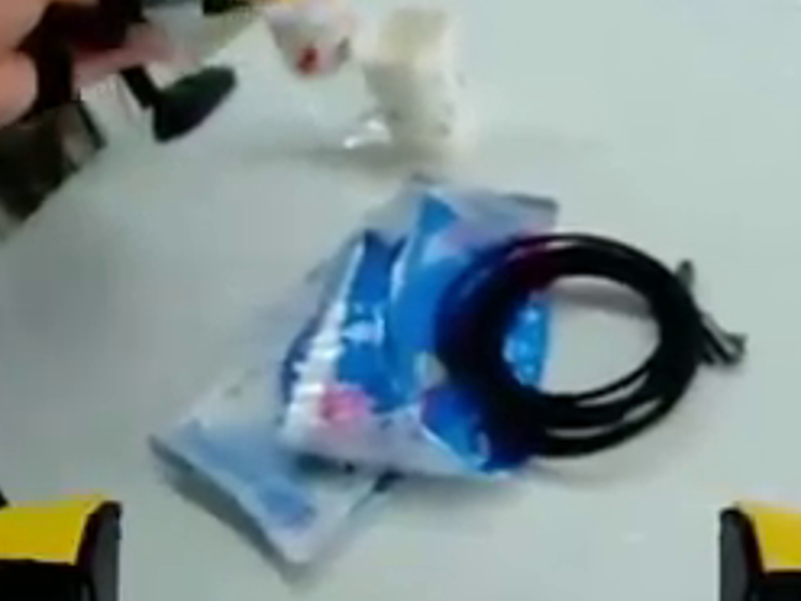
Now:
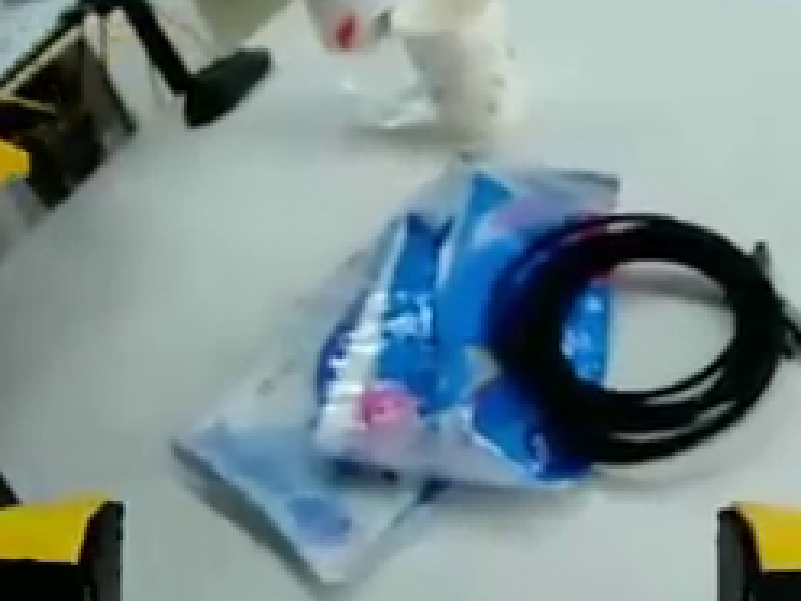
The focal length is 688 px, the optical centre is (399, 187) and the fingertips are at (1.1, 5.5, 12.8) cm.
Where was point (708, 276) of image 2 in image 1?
[636, 290]
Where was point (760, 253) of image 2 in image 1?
[685, 270]
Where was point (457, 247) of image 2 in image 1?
[409, 262]
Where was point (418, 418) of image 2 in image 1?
[372, 416]
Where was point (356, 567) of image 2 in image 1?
[320, 549]
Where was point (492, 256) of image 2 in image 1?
[441, 271]
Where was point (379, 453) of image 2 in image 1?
[339, 448]
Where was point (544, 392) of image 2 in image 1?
[487, 394]
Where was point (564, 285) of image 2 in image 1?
[506, 298]
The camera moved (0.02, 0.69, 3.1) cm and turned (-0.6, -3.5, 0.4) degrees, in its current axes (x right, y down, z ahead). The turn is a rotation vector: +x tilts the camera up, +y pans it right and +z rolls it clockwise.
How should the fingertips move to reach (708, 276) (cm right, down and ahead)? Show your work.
Match in image 1: (636, 290)
Lens distortion: too large to triangulate
Estimated depth ≈ 25.7 cm
Right of the camera ≈ 12.5 cm
Down from the camera ≈ 3.6 cm
Offset = (right, down, depth) - fingertips = (12.5, 3.6, 25.7) - (1.1, 5.5, 12.8) = (11.4, -1.9, 12.9) cm
Between the fingers? no
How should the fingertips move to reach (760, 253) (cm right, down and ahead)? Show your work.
Match in image 1: (685, 270)
Lens distortion: too large to triangulate
Estimated depth ≈ 26.0 cm
Right of the camera ≈ 15.2 cm
Down from the camera ≈ 2.8 cm
Offset = (right, down, depth) - fingertips = (15.2, 2.8, 26.0) - (1.1, 5.5, 12.8) = (14.1, -2.7, 13.2) cm
Between the fingers? no
